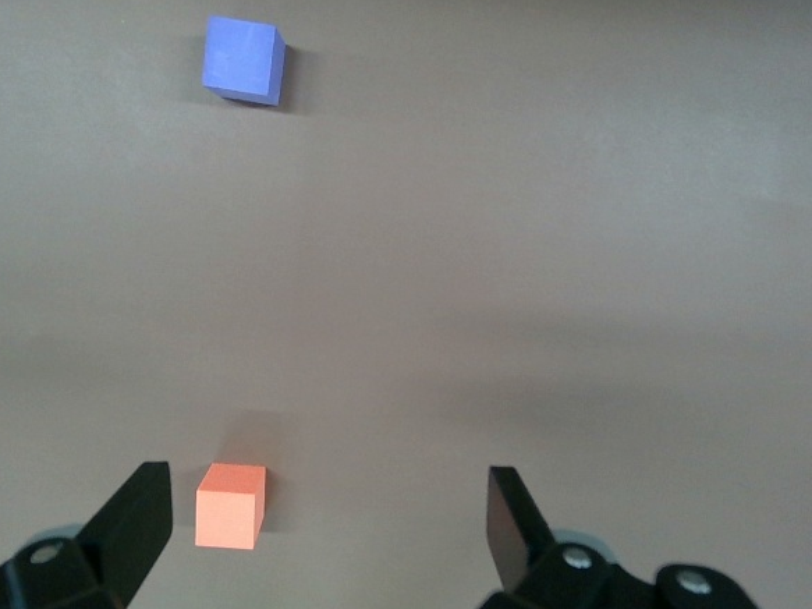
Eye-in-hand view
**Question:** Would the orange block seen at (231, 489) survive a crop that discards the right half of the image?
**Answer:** yes

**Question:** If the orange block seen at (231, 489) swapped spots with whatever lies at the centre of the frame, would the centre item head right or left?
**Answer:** left

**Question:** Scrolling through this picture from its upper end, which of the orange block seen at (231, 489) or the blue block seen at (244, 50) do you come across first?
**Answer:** the blue block

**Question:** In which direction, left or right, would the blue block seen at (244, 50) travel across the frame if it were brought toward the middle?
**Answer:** right

